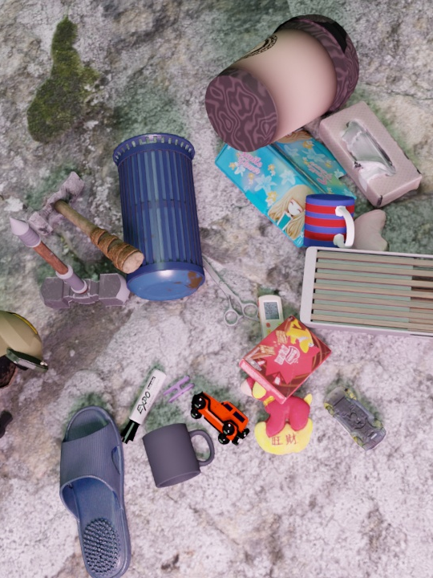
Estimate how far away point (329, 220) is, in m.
1.087
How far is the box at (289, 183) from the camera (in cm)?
124.6
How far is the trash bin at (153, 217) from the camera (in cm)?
121.7
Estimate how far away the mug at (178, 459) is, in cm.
112.6
